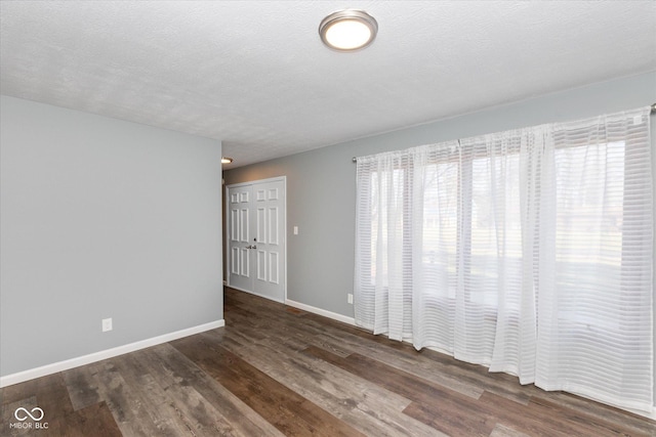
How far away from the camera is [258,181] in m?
5.27

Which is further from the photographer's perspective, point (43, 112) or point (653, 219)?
point (43, 112)

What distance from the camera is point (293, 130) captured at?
3.49m

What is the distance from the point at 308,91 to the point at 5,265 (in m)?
2.82

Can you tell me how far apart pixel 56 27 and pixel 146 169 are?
182 cm

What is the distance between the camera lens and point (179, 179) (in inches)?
139

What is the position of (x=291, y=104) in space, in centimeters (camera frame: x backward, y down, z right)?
(-271, -101, -32)

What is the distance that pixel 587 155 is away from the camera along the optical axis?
229 cm

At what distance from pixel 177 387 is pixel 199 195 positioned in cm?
208

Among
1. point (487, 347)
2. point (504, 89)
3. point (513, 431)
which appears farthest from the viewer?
point (487, 347)

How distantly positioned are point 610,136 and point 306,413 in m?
2.95

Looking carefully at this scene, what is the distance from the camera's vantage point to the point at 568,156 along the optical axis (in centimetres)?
238

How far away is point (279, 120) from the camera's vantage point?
3.12 meters

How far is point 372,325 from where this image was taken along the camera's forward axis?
3648 mm

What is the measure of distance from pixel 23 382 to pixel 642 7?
4804 mm

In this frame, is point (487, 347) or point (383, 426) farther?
point (487, 347)

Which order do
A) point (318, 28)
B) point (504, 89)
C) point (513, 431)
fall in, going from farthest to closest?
point (504, 89)
point (513, 431)
point (318, 28)

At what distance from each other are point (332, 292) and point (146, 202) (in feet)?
8.19

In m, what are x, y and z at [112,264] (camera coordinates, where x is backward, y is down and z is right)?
(-3.01, 0.46, -2.14)

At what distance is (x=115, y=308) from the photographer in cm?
303

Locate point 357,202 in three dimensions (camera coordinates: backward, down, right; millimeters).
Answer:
(-3768, -203, 362)

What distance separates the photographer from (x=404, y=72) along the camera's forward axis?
2092 millimetres

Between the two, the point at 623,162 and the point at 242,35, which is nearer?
the point at 242,35
